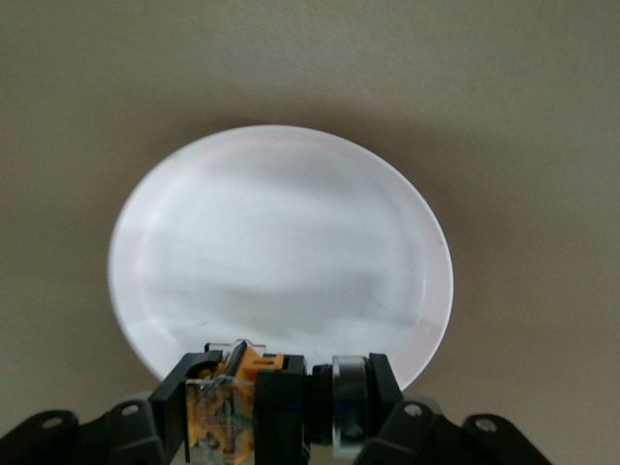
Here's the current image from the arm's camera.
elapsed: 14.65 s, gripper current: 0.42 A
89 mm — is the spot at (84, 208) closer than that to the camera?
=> No
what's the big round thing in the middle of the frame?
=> It's a pale, shallow round plate or dish.
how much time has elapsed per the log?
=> 14.65 s elapsed
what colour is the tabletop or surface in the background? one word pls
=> Beige
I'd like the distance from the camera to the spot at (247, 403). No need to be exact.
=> 127 mm
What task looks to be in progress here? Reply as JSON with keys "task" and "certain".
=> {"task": "gripper holding an orange and black part with a metal ring over a round dish", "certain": false}
